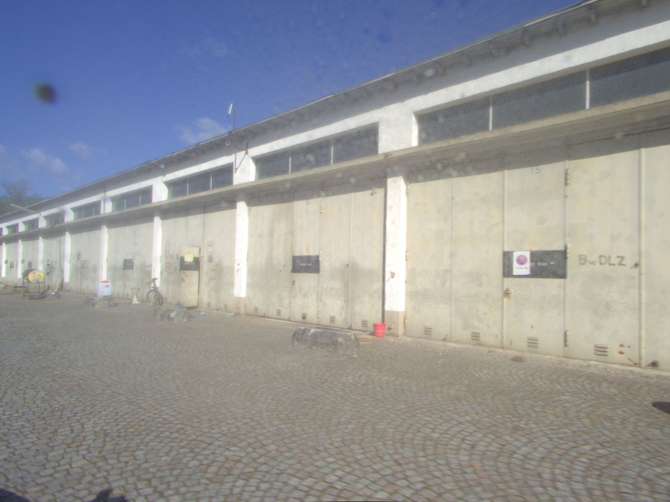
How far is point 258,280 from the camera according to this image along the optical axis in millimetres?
12734

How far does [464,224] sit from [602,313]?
2.87 m

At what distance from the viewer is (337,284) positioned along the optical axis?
34.3 ft

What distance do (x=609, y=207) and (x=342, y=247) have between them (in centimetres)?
587

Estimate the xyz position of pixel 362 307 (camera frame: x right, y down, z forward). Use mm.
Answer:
(664, 1307, 9838)

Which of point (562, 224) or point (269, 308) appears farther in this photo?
point (269, 308)

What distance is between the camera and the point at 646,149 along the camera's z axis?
6.16 meters

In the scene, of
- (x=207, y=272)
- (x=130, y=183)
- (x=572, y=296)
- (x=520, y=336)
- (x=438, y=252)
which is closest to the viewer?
(x=572, y=296)

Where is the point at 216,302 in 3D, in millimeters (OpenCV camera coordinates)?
(-4060, 1707, 14339)

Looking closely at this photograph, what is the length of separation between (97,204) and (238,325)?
54.0 ft

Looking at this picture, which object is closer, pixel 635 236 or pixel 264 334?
pixel 635 236

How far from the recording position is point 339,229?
10499mm

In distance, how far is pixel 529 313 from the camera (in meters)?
7.18

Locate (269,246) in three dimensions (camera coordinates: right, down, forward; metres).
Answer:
(-1.96, -0.13, 12.47)

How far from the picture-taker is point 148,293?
15565 mm

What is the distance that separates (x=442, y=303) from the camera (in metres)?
8.37

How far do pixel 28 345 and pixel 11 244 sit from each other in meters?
37.0

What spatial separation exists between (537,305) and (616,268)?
4.45ft

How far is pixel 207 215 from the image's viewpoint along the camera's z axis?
49.4ft

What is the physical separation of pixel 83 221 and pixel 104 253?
3483mm

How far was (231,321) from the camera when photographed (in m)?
11.9

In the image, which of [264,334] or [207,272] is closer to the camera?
[264,334]

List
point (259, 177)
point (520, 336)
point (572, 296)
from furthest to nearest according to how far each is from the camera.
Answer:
point (259, 177) > point (520, 336) > point (572, 296)
